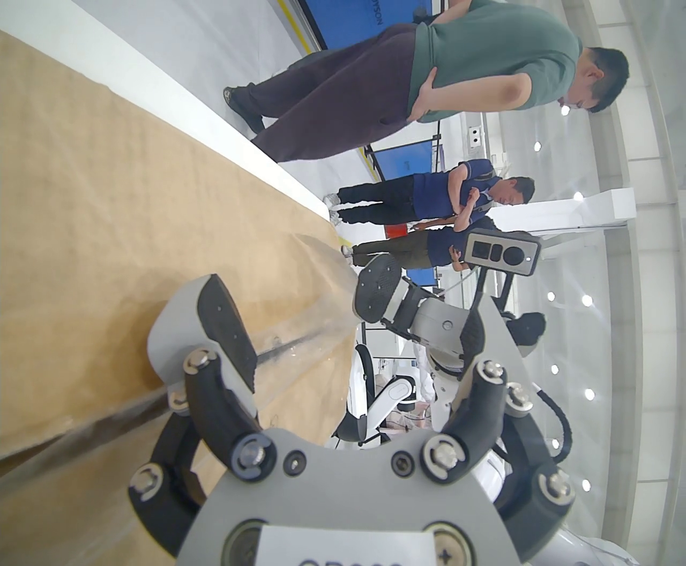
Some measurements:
<question>Which has the larger depth value, point x=273, y=377 or point x=357, y=164?</question>
<answer>Point x=357, y=164.</answer>
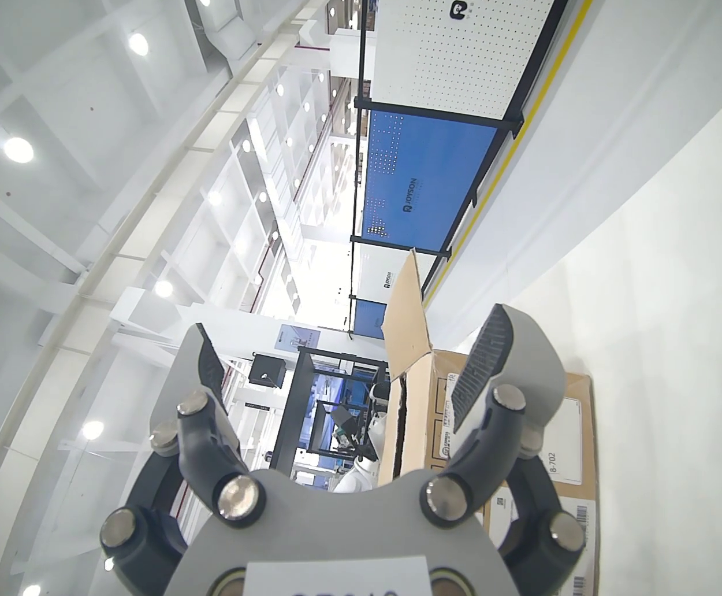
<question>Which has the larger depth value, point x=584, y=73 or point x=473, y=273?</question>
<answer>Point x=473, y=273.</answer>
